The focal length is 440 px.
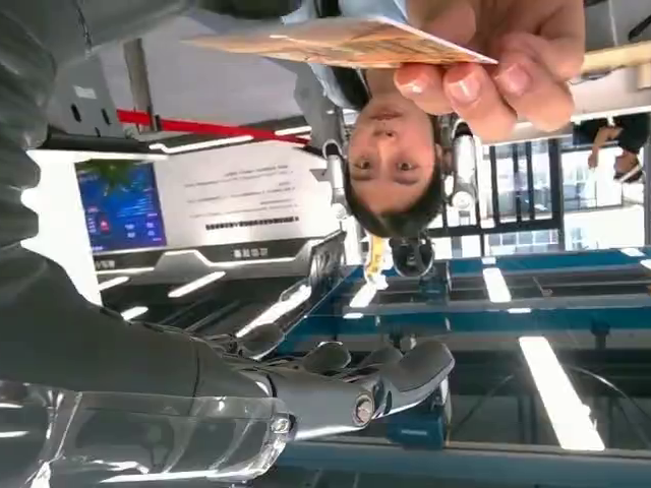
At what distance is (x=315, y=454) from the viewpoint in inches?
87.39

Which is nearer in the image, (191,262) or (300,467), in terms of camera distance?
(300,467)

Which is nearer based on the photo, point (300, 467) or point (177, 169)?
point (300, 467)

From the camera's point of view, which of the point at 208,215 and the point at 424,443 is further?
the point at 208,215

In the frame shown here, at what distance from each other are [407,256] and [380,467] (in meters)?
1.04

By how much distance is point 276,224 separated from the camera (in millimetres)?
4954

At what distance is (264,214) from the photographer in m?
4.95

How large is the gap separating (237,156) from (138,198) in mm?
1154

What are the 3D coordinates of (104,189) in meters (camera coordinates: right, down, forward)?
(-2.362, -0.581, 4.732)

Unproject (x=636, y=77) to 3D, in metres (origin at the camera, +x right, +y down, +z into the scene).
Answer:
(1.837, -0.984, 2.542)

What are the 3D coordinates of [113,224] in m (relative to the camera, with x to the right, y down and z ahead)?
(-2.268, -0.211, 4.738)

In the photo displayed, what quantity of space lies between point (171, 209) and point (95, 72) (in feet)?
12.32

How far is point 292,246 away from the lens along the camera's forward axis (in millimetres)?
4947

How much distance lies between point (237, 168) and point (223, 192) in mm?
316

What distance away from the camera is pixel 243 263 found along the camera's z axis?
16.180ft

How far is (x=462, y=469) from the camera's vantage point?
79.00 inches

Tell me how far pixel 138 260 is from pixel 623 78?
4493mm

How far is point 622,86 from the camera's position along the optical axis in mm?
2571

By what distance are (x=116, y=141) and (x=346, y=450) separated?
68.18 inches

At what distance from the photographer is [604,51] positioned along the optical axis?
2.23m

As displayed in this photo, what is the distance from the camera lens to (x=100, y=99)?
1.30 meters
